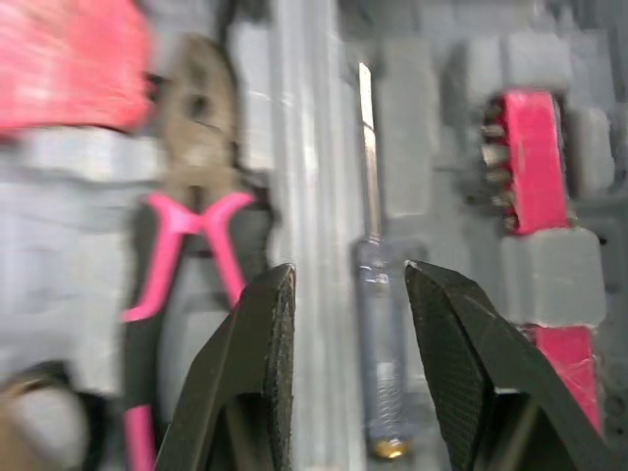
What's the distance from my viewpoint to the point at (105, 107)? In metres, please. Estimated at 0.127 meters.
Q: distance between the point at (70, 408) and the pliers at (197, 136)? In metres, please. My estimate is 0.093 meters.
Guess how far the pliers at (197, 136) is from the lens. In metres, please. Depth: 0.121 meters.
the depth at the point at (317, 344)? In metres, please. The depth is 0.117 meters.
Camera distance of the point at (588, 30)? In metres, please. About 0.130 meters from the camera.
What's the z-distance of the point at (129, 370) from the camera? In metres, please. 0.116 meters.
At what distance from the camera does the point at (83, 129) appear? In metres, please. Close to 0.127 meters.
